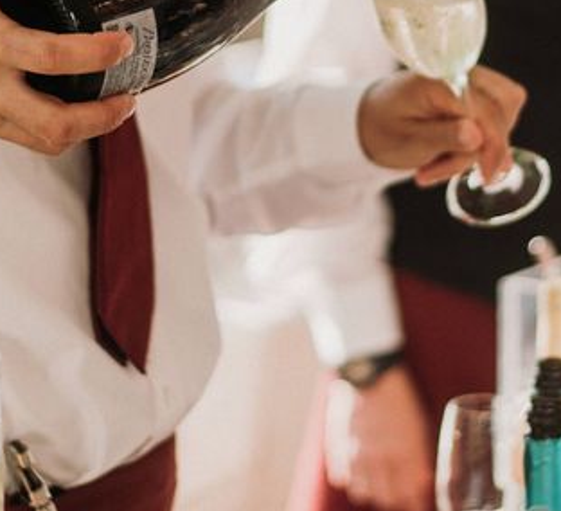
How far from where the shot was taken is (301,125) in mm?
2034

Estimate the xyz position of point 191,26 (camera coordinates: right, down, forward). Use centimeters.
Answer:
(-7, -17, 148)

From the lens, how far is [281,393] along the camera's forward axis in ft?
11.6

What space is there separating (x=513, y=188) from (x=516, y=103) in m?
0.08

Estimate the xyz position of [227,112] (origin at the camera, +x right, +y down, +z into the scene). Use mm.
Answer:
(-57, -154, 2107)

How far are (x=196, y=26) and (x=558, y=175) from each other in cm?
147

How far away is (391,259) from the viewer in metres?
2.80

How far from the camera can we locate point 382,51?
2668mm

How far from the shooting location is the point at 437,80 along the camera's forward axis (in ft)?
6.19

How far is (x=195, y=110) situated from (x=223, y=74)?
8cm

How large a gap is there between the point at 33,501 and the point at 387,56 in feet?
3.97

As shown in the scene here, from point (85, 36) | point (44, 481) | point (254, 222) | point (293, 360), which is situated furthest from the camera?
point (293, 360)

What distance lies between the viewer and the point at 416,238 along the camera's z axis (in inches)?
110

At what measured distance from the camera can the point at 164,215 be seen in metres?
1.86

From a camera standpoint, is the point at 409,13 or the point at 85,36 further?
the point at 409,13

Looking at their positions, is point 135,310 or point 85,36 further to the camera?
point 135,310

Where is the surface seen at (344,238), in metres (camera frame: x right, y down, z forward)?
(0.09, -0.02, 2.75)

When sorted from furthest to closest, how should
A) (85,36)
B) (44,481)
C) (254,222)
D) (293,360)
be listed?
(293,360)
(254,222)
(44,481)
(85,36)

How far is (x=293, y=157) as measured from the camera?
2.04 m

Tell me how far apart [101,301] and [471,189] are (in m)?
0.41

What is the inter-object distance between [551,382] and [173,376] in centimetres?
62

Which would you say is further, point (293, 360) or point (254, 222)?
point (293, 360)

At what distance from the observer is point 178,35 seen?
4.82ft
